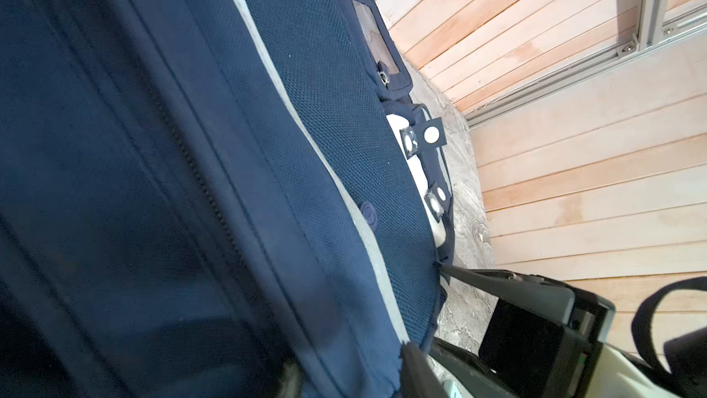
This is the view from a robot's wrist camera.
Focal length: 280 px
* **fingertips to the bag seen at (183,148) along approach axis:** 1.2 centimetres
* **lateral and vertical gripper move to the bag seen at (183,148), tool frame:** 4.5 centimetres left, 6.6 centimetres up
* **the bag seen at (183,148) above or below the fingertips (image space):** above
